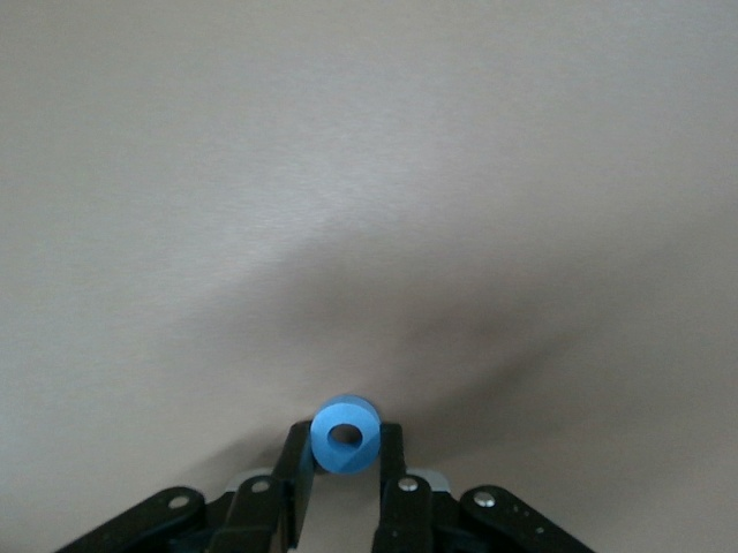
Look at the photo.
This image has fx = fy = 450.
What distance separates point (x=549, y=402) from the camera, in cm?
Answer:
15.7 centimetres, roughly.
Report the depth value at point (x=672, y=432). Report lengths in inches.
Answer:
About 6.2 inches.
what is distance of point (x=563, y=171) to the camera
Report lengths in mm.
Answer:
Depth: 153 millimetres.
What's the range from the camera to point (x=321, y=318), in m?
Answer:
It's about 0.156 metres away.
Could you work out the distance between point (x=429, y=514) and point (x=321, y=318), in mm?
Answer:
About 73 millimetres.
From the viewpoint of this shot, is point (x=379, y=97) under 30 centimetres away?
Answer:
Yes.
